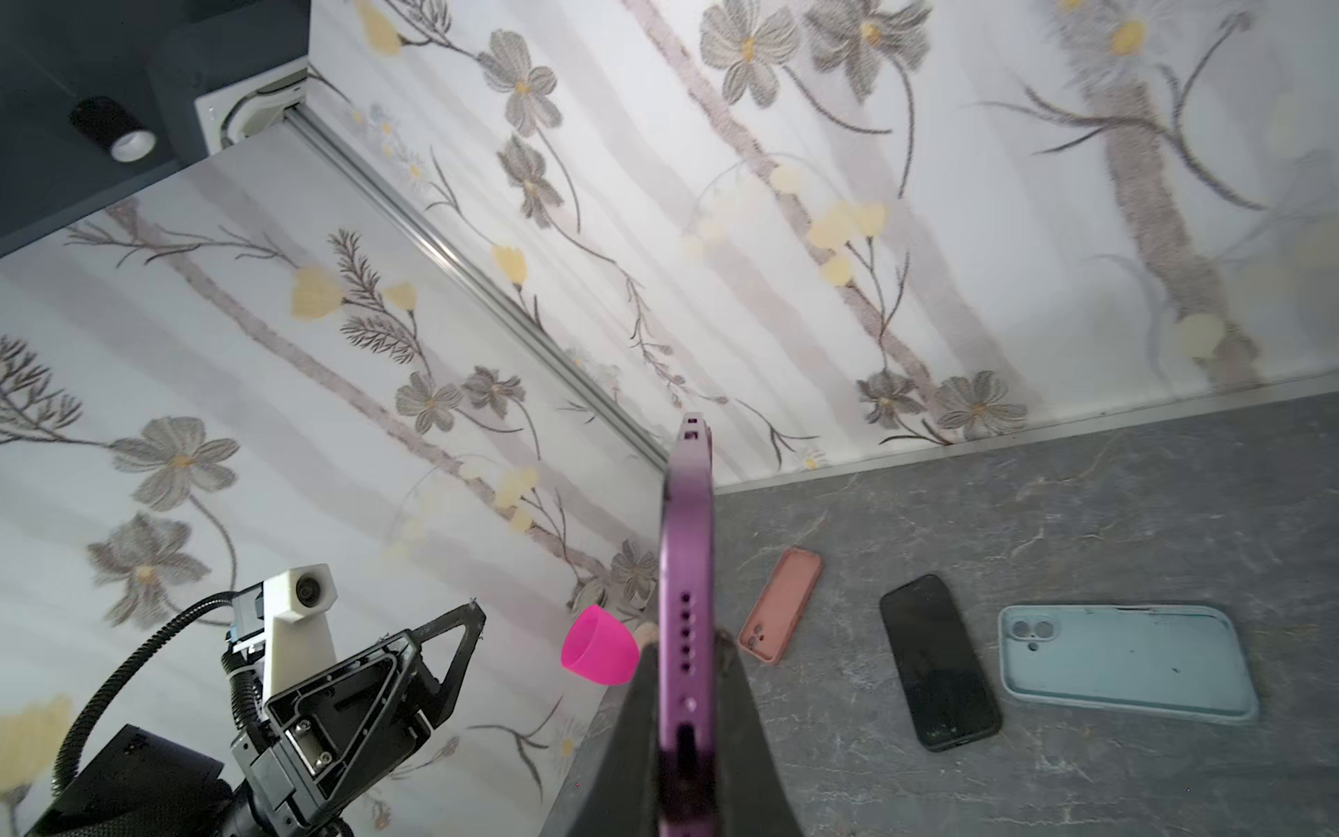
Of the two ends of the x-interval covering the black phone at pixel x=950, y=699 and the purple phone at pixel x=676, y=626, which, left or right, is set by the black phone at pixel x=950, y=699?
Answer:
right
If an object sitting exactly at the photo's centre swapped places with the pale grey-green phone case at pixel x=1146, y=658, which way would the pale grey-green phone case at pixel x=1146, y=658 move, left or right?
Answer:
left
If two balls were rolled at equal speed straight from the camera, one to the purple phone at pixel x=676, y=626 and one to the black phone at pixel x=950, y=699, which object would be hit later, the purple phone at pixel x=676, y=626 or the black phone at pixel x=950, y=699?
Answer:
the black phone
Of the black phone at pixel x=950, y=699 or the purple phone at pixel x=676, y=626, which would a right-moving sweep hit last?
Answer:
the black phone
